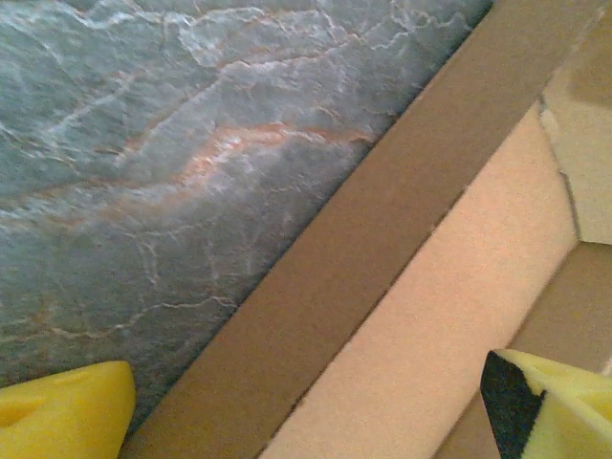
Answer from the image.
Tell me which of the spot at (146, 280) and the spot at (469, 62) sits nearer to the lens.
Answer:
the spot at (146, 280)
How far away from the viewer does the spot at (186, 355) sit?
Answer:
about 10.3 centimetres
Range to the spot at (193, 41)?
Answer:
about 8.5 centimetres
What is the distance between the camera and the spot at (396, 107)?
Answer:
about 11.9 centimetres
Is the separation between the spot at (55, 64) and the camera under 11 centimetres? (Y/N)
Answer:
Y
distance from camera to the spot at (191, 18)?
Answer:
about 8.4 centimetres
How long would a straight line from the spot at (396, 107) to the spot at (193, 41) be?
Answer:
about 6.4 centimetres
